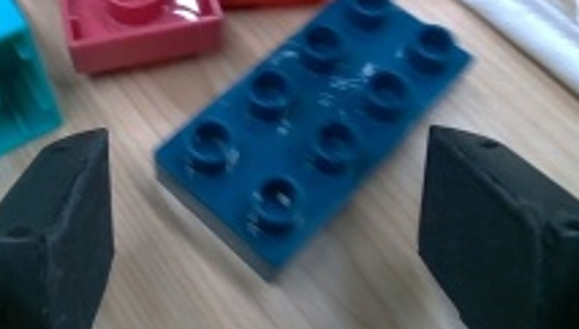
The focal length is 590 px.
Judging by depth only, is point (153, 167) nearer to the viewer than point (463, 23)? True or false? True.
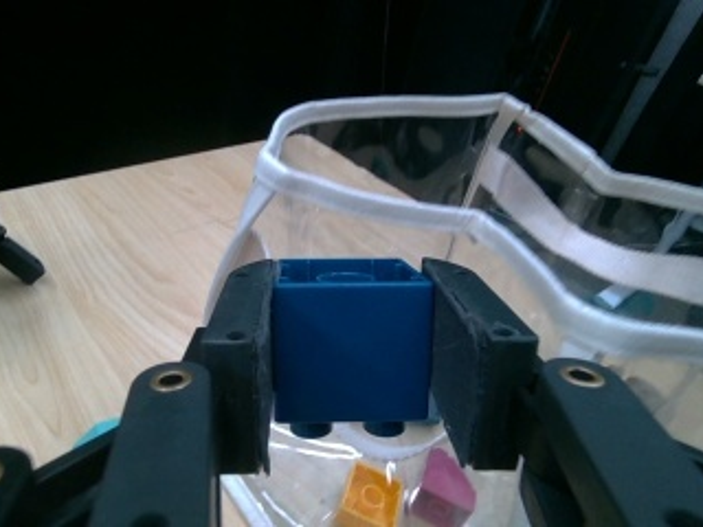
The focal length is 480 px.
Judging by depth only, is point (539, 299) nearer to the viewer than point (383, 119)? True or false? True.
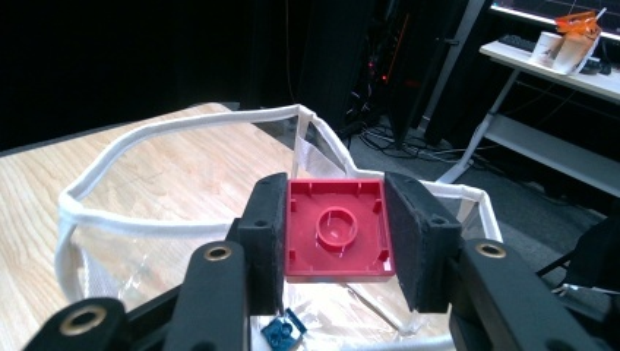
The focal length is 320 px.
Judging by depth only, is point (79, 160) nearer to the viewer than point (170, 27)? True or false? True.
